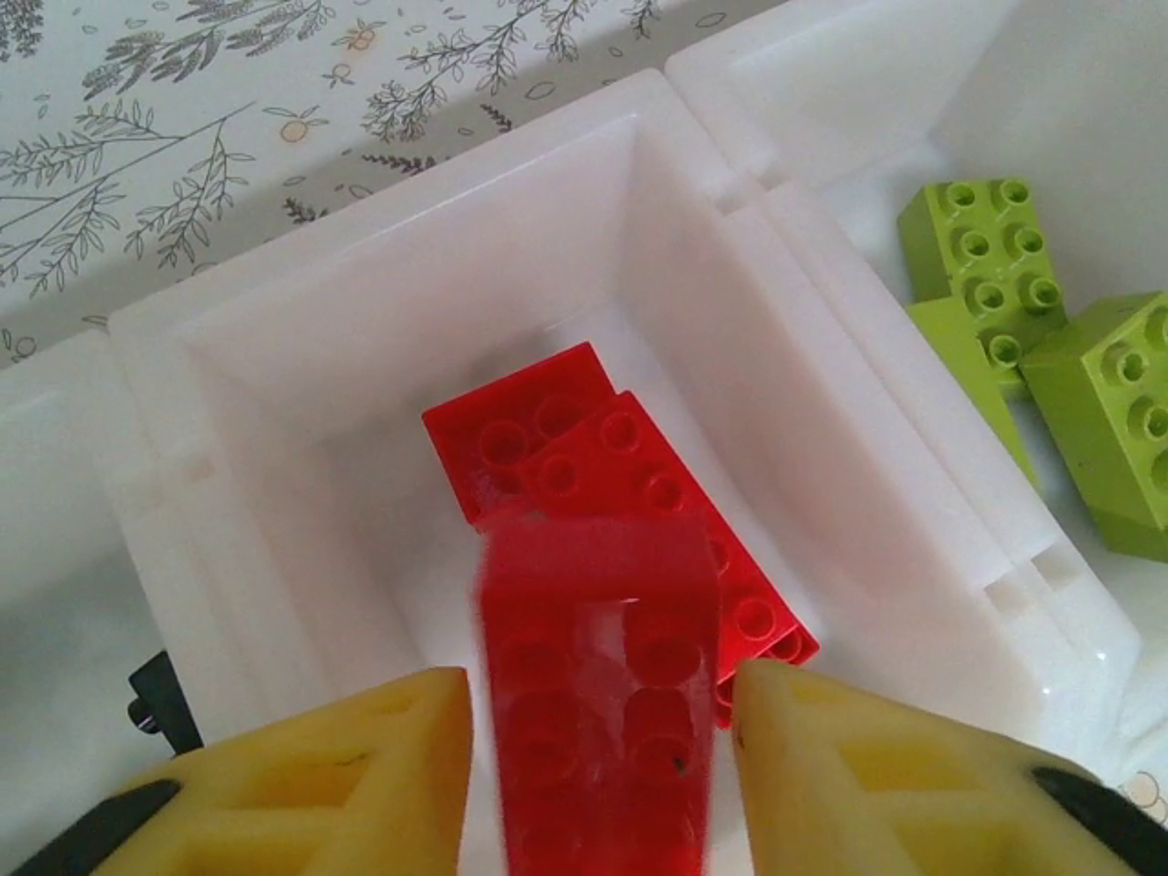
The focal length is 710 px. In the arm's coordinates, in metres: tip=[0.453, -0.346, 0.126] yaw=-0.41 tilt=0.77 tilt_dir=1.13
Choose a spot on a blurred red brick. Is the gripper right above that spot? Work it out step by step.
Blurred red brick: pixel (594, 730)
Spot straight below the gripper: (603, 699)
Error right in the image ≈ -0.002 m
Error up in the image ≈ -0.003 m
Image right, in the arm's axes = (cos(yaw), sin(yaw)) = (cos(-0.41), sin(-0.41)) = (0.917, -0.399)
Image up, in the arm's axes = (-sin(yaw), cos(yaw)) = (0.399, 0.917)
Move = error right × image right + error up × image up = -0.002 × (0.917, -0.399) + (-0.003) × (0.399, 0.917) = (-0.003, -0.002) m
Goal = tip + move = (0.453, -0.346) + (-0.003, -0.002) = (0.450, -0.348) m
Length of the move = √((-0.003)² + (-0.002)²) = 0.004 m
Lined up (within 0.02 m)? 0.004 < 0.02, so yes
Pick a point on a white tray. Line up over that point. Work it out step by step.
White tray: pixel (365, 329)
Spot straight below the gripper: (603, 699)
Error right in the image ≈ -0.051 m
Error up in the image ≈ 0.077 m
Image right, in the arm's axes = (cos(yaw), sin(yaw)) = (cos(-0.41), sin(-0.41)) = (0.917, -0.399)
Image up, in the arm's axes = (-sin(yaw), cos(yaw)) = (0.399, 0.917)
Move = error right × image right + error up × image up = -0.051 × (0.917, -0.399) + 0.077 × (0.399, 0.917) = (-0.016, 0.091) m
Goal = tip + move = (0.453, -0.346) + (-0.016, 0.091) = (0.437, -0.255) m
Length of the move = √((-0.016)² + 0.091²) = 0.092 m
Lined up before the move (within 0.02 m)? 0.092 ≥ 0.02, so no
